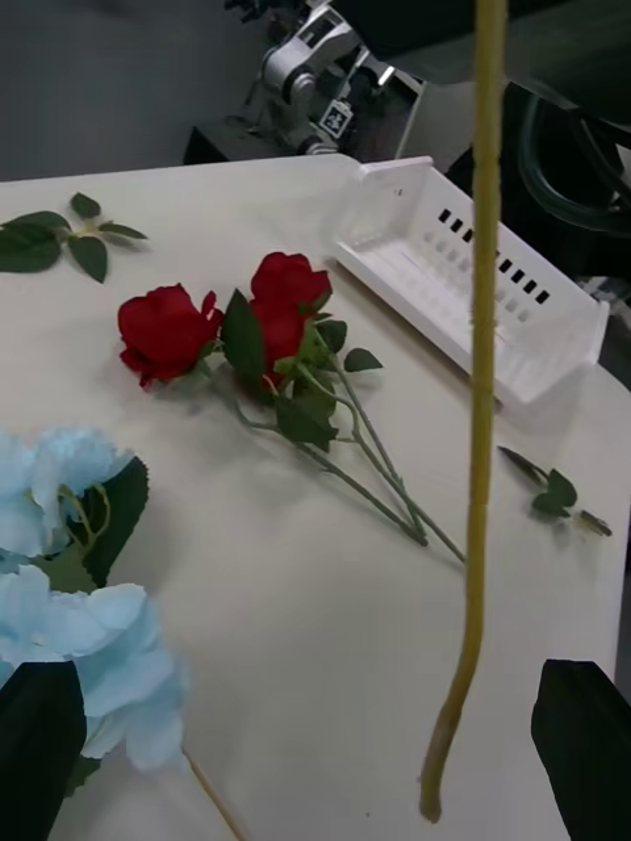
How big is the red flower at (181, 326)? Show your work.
Physical size ≈ 7.8 cm
Edge pixels: (127, 347), (220, 312)
Apparent size = √((220 - 127)² + (347 - 312)²) = 99 px
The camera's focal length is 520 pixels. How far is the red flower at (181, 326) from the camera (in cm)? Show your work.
Distance = focal length · physical size / apparent size = 520 · 7.8 / 99 = 41.0 cm
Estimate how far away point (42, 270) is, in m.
0.44
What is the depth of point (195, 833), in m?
0.25
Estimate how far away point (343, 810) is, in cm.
29.0
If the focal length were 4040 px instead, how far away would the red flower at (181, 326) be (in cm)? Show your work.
Distance = focal length · physical size / apparent size = 4040 · 7.8 / 99 = 318.3 cm
